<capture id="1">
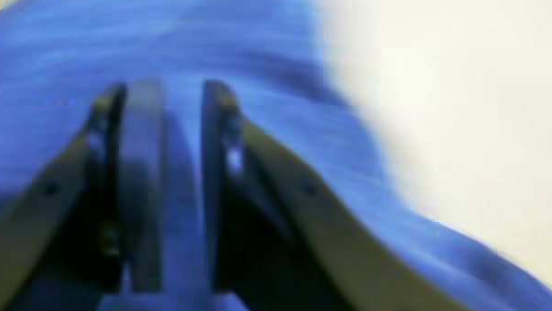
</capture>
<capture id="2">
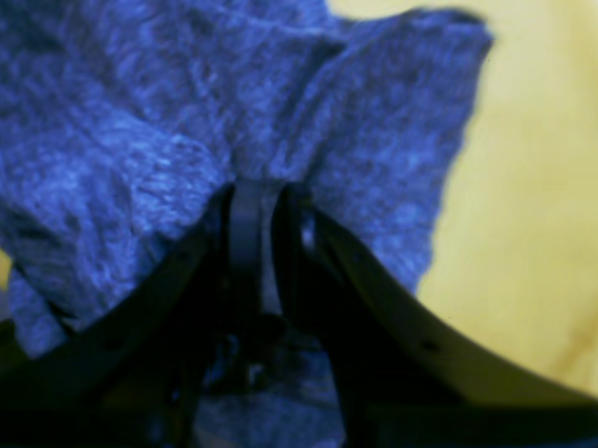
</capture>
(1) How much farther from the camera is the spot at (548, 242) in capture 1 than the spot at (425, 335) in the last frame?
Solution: 0.145 m
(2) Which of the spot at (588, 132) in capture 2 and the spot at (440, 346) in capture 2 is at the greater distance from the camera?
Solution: The spot at (588, 132) in capture 2
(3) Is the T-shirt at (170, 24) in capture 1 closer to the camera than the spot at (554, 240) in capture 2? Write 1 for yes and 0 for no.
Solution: 0
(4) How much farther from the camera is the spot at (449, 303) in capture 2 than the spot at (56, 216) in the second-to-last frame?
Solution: 0.079 m
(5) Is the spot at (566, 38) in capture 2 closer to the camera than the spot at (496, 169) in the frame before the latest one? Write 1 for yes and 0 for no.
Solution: 1
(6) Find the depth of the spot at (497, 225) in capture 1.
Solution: Approximately 0.204 m
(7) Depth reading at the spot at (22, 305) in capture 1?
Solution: Approximately 0.060 m
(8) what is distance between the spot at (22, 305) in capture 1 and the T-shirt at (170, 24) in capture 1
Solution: Approximately 0.141 m
